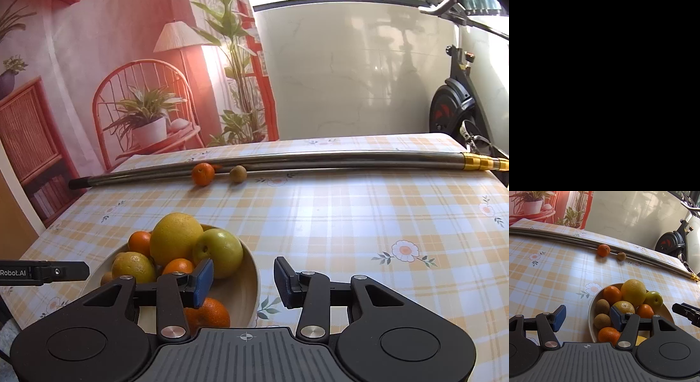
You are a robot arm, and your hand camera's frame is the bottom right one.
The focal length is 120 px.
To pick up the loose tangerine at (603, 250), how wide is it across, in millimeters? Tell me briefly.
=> For the loose tangerine at (603, 250), the width is 40 mm.
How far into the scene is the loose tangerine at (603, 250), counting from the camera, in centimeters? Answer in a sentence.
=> The z-distance from the camera to the loose tangerine at (603, 250) is 36.0 cm.
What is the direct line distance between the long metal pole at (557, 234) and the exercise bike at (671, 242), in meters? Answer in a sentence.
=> A straight line from the long metal pole at (557, 234) to the exercise bike at (671, 242) would be 1.263 m long.
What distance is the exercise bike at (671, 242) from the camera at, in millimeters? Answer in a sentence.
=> The exercise bike at (671, 242) lies at roughly 1088 mm from the camera.
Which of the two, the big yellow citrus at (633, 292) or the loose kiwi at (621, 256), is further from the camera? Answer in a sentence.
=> For the big yellow citrus at (633, 292) versus the loose kiwi at (621, 256), the deeper object is the loose kiwi.
